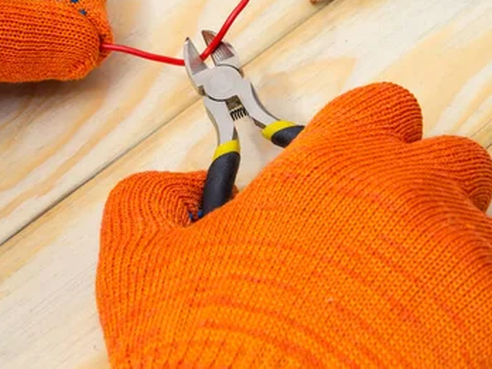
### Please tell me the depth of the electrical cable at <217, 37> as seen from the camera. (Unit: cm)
Around 67.4 centimetres

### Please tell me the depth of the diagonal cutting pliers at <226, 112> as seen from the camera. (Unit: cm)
Around 65.1 centimetres

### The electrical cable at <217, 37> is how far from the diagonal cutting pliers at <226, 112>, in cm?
Around 4.2 centimetres

